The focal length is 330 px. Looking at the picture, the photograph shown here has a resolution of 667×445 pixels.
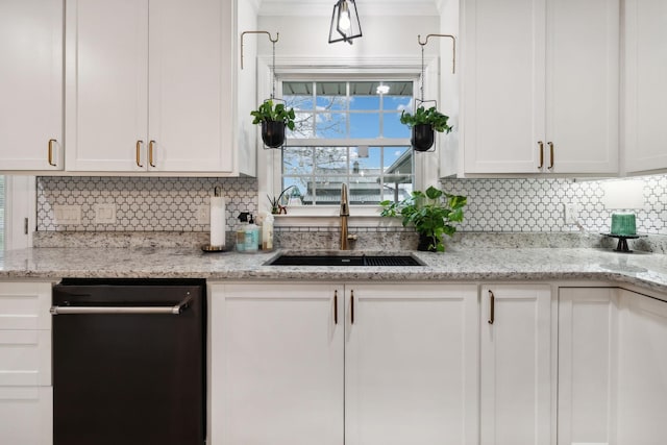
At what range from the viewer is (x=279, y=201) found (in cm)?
217

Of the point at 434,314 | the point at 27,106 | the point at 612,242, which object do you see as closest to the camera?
the point at 434,314

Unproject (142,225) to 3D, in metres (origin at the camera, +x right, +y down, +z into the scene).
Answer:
(-1.22, 0.02, 2.08)

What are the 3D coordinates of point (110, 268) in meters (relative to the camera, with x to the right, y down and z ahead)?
(-0.96, 0.20, 1.40)

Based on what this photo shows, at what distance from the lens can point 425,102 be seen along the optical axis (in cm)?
210

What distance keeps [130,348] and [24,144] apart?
127 centimetres

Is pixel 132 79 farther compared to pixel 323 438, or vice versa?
pixel 132 79

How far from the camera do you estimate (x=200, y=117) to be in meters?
1.72

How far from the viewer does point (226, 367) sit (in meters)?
1.39

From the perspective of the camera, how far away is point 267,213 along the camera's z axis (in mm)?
1968

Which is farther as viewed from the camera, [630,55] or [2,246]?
[2,246]

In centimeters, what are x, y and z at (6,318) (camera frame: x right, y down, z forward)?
(-138, 40, 138)

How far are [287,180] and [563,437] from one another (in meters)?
1.95

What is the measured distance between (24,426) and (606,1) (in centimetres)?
347

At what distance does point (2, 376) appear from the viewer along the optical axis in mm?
1377

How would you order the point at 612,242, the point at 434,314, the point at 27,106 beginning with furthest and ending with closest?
1. the point at 612,242
2. the point at 27,106
3. the point at 434,314

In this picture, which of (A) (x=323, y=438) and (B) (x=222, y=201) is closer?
(A) (x=323, y=438)

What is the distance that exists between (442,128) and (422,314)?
104 centimetres

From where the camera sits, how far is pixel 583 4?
1741 mm

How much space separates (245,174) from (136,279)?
0.79 meters

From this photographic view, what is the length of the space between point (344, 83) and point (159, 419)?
212 cm

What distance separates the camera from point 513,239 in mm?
2047

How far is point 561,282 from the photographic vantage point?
1399 millimetres
